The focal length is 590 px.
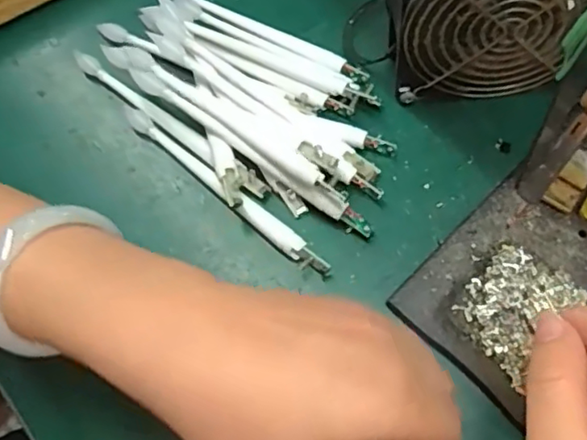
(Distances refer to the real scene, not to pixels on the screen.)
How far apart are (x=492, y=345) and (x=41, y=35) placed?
1.106 ft

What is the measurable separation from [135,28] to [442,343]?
273 mm

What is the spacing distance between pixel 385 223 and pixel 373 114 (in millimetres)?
74

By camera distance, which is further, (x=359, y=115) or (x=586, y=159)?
(x=359, y=115)

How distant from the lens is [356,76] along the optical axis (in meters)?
0.36

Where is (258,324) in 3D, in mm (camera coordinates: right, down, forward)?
(-11, 37, 222)

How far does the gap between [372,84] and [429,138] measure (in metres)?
0.05

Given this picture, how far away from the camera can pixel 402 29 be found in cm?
29.5

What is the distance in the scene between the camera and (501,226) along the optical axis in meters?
0.30

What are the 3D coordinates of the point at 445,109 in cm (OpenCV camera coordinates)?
(9.3, -6.8, 34.9)

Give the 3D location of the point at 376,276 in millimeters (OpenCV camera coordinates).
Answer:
(45, 29, 310)

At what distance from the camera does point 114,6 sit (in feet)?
1.33

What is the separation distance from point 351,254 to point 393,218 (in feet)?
0.10

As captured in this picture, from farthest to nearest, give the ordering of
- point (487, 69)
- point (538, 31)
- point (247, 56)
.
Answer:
point (247, 56), point (487, 69), point (538, 31)

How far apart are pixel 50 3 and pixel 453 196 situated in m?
0.29

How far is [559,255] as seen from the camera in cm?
29.2

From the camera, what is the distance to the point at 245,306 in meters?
0.23

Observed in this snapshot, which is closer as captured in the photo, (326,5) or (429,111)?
(429,111)

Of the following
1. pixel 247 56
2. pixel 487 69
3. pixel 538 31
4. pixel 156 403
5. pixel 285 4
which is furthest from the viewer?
pixel 285 4

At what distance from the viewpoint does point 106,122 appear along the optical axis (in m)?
0.36

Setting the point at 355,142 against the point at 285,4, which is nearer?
the point at 355,142

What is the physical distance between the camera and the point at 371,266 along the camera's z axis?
0.31 m

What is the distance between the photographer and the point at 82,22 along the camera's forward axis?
0.40 metres
